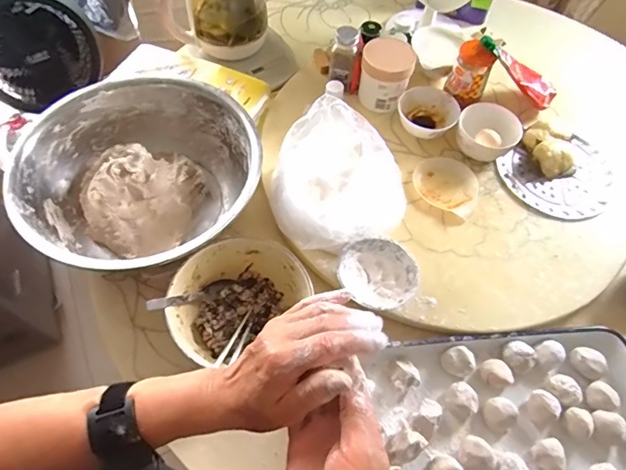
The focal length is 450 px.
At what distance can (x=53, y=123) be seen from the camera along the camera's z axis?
0.747 metres

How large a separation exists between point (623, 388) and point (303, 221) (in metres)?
0.530

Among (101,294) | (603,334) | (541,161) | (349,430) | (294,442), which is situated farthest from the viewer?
(101,294)

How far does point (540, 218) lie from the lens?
0.778 meters

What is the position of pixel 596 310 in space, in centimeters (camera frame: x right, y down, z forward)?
(47.0, 12.5, 74.3)

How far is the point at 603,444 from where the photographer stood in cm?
60.9

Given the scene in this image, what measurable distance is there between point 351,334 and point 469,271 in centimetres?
45.1

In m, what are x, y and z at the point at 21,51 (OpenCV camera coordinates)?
(-0.610, -0.383, 0.938)

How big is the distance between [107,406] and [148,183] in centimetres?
47.6

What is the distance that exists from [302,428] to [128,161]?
580 mm

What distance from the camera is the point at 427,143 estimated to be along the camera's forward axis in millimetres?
856

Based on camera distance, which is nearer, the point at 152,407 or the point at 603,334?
the point at 152,407

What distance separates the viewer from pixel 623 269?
73.6cm

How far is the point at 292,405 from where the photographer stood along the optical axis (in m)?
0.324

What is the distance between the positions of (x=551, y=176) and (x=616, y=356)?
0.321m

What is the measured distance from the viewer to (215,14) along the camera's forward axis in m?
0.943

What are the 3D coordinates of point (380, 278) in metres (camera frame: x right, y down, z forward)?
(0.104, 0.068, 0.700)

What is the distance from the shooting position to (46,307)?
4.575ft

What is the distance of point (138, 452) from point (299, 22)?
104.0cm

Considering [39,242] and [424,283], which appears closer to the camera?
[39,242]

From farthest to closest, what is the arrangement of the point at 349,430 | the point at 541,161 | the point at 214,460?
the point at 541,161
the point at 214,460
the point at 349,430

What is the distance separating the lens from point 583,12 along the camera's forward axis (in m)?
1.702

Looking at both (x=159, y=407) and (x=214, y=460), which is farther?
(x=214, y=460)
